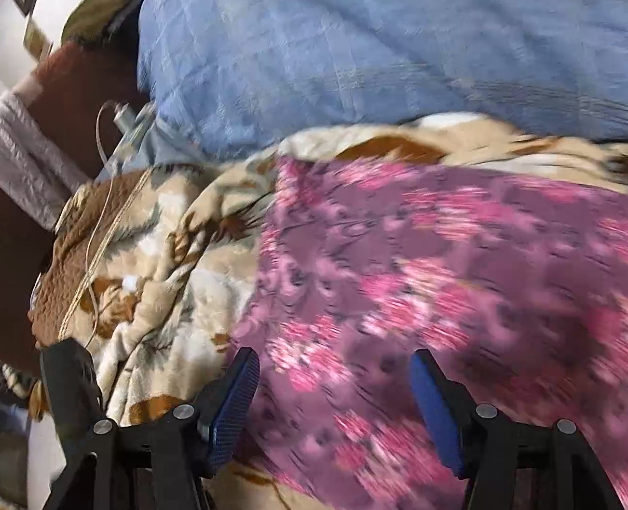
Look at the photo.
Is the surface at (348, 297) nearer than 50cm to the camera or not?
Yes.
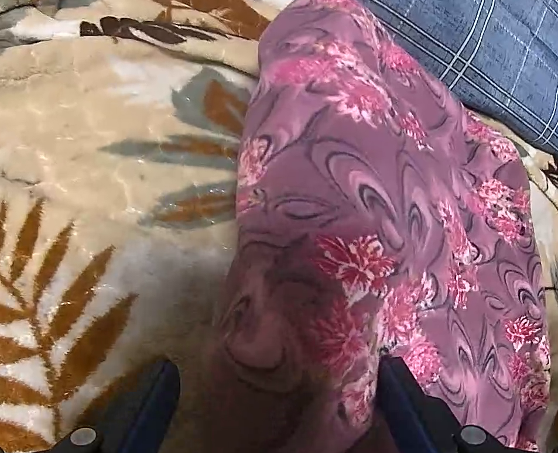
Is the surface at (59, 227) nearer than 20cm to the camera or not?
Yes.
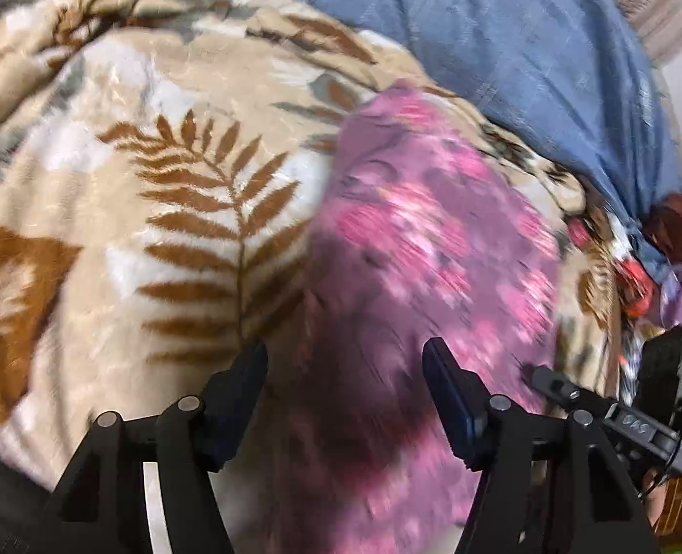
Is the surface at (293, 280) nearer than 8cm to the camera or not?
No.
